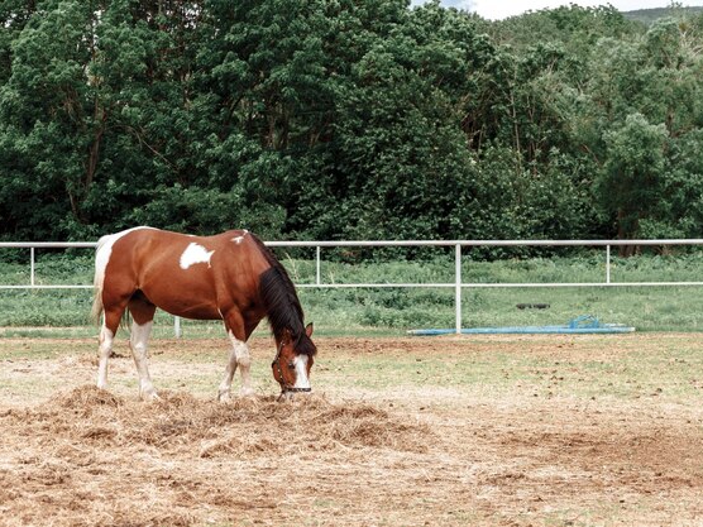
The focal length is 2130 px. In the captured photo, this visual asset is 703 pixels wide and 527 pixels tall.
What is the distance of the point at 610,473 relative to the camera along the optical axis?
13.5 meters

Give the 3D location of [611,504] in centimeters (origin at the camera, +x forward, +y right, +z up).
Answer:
(1177, 144, -134)

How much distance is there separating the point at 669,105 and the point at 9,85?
20.3 metres

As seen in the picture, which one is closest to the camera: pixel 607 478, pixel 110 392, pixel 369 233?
pixel 607 478

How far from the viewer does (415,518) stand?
36.4 feet

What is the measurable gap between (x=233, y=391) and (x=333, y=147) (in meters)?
42.6

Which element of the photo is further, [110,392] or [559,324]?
[559,324]

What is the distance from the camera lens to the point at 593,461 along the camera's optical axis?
14172 mm

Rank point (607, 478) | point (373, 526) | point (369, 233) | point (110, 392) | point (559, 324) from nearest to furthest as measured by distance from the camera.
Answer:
1. point (373, 526)
2. point (607, 478)
3. point (110, 392)
4. point (559, 324)
5. point (369, 233)

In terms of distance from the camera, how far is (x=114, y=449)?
1437 cm

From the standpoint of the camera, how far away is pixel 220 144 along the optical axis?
5812 centimetres

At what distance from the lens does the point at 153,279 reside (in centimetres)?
1861

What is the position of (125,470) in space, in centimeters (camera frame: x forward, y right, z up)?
(1316, -139, -128)

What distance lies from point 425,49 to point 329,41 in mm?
2947

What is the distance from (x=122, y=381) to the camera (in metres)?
21.8

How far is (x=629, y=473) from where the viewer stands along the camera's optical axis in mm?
13511

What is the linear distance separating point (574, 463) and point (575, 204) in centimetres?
4911

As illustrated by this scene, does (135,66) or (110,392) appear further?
(135,66)

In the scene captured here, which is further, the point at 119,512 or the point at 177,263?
the point at 177,263

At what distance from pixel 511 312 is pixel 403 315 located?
5.20 meters

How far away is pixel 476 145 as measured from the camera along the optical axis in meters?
68.0

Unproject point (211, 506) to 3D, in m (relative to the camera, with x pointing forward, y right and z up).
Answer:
(11.48, -0.75, -1.31)

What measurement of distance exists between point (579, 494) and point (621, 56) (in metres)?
53.7
